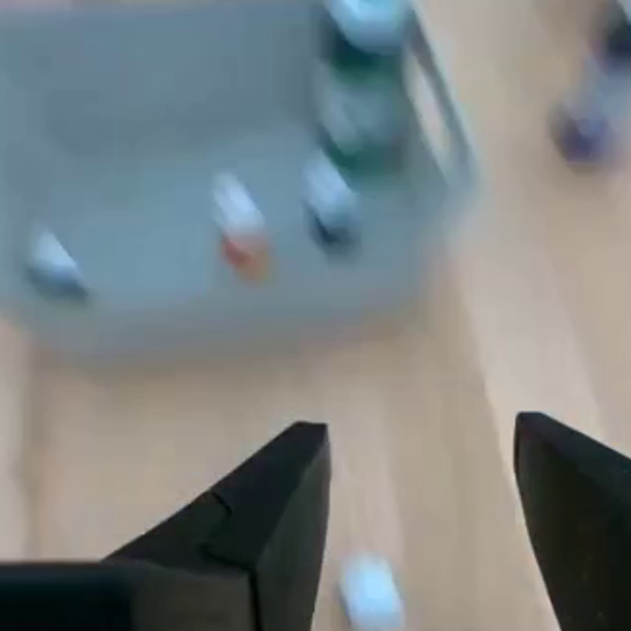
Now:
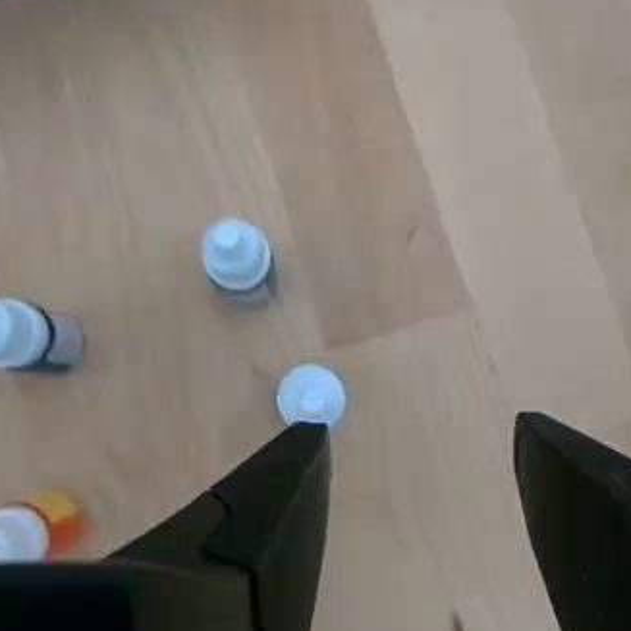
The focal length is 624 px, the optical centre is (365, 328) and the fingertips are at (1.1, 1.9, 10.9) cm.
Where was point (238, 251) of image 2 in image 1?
[369, 590]
